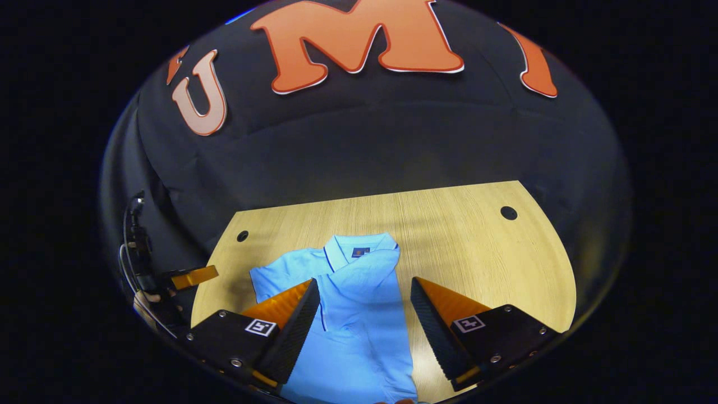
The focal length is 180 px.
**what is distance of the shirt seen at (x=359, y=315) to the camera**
~27.6 centimeters

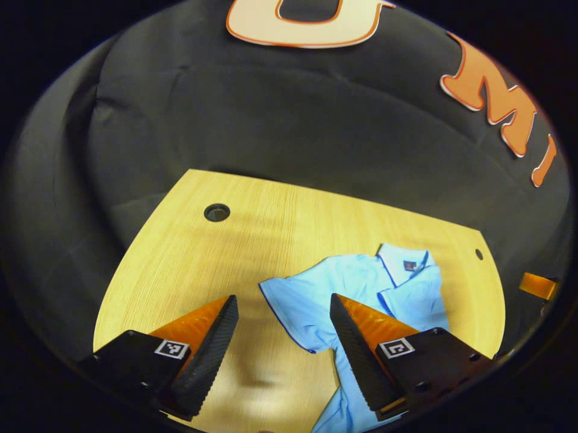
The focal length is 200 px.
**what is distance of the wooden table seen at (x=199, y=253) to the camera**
~30.4 centimeters

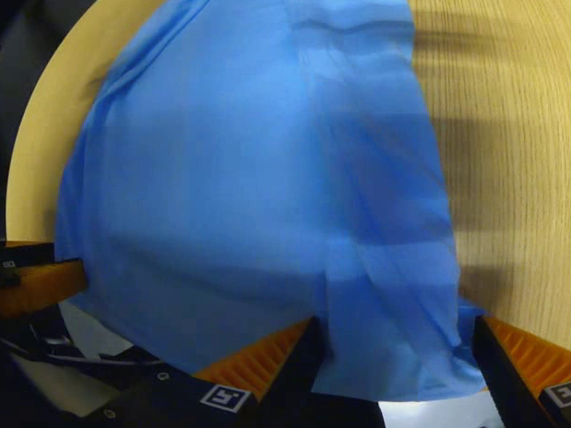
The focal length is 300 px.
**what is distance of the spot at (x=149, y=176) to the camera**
~17.0 centimeters

